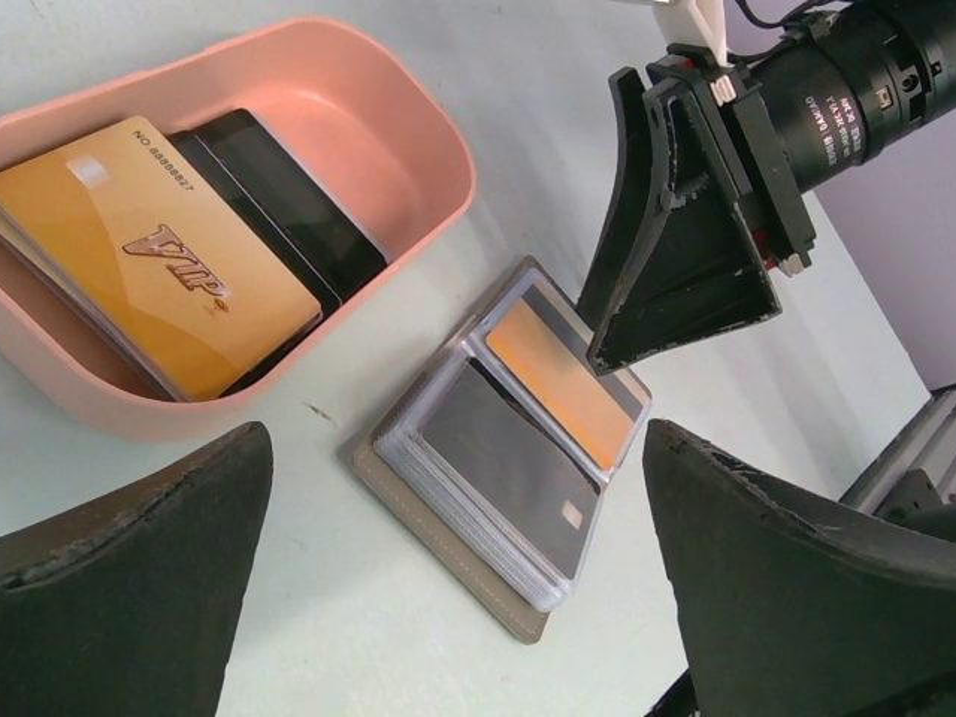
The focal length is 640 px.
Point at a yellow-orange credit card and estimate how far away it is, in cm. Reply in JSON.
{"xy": [127, 224], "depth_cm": 19.0}
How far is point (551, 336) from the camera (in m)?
0.310
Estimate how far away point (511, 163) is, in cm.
37.0
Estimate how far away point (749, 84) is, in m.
0.225
